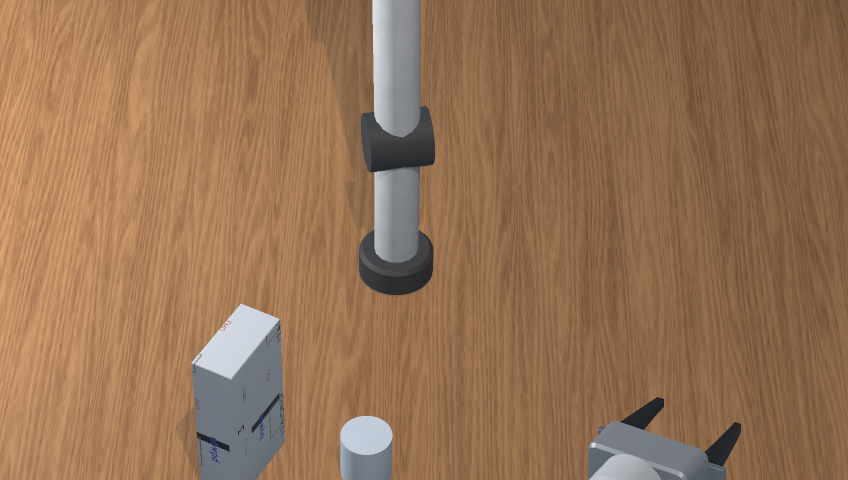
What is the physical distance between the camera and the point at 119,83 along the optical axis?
2.590 m

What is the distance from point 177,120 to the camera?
8.350 feet

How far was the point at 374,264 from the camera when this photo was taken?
2.333 meters

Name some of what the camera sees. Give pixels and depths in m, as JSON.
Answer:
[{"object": "cylinder", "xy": [366, 449], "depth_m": 2.128}]

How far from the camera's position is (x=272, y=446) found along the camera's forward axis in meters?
2.175

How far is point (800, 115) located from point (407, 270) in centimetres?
53.5

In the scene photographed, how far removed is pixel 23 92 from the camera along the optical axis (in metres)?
2.576

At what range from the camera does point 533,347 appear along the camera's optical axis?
2.300 meters

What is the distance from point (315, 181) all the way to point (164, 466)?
43.1 cm

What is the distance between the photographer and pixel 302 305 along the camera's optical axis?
92.02 inches

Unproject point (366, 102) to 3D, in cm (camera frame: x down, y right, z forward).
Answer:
(-15.6, -6.5, 257.4)

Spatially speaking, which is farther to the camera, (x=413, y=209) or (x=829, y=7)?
(x=829, y=7)

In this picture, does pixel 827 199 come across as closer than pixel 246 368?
No

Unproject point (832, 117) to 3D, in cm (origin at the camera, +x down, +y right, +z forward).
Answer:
(-13.9, 46.3, 257.0)

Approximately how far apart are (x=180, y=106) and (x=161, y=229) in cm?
20.3

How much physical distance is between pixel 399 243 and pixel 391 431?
0.247 metres

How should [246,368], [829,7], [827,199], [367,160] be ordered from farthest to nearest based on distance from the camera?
[829,7] → [827,199] → [367,160] → [246,368]

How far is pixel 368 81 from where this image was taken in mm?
2601
